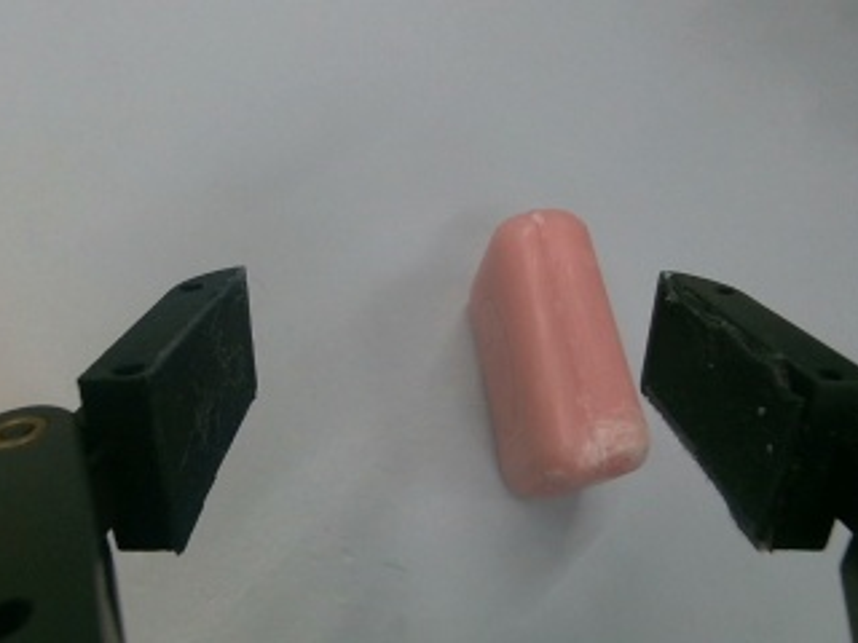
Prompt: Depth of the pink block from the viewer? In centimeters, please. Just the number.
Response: 15.0

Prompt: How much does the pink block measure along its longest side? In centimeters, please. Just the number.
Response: 7.6

